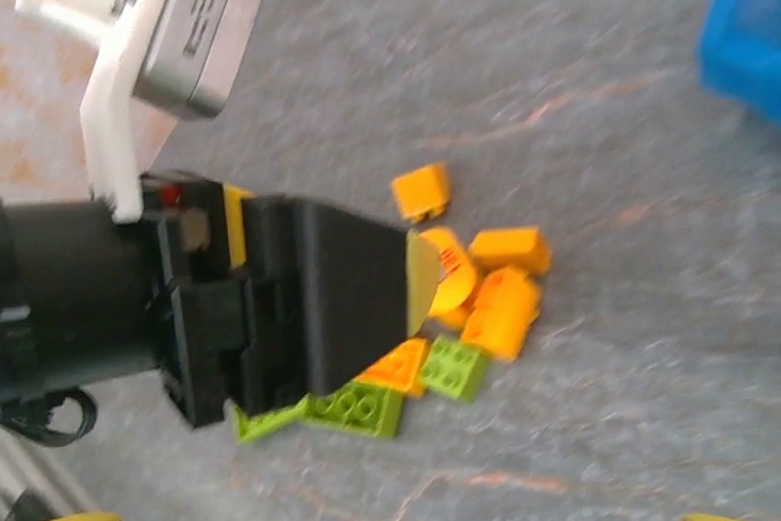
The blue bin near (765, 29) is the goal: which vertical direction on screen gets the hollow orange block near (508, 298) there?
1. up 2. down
1. up
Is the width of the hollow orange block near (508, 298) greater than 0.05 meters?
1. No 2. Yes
1. No
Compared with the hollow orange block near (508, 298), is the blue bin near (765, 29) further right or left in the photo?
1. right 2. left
1. right
